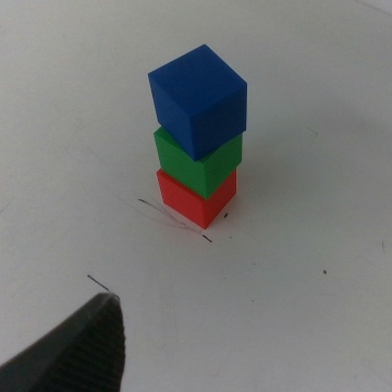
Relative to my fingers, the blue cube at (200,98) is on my left.
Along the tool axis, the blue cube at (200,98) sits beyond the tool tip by 0.229 meters.
